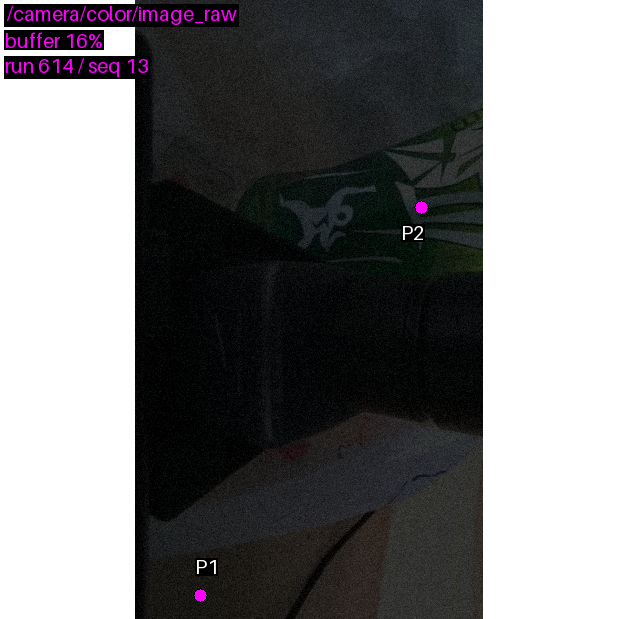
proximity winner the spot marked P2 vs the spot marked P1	spot marked P2
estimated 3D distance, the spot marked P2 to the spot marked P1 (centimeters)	22.0
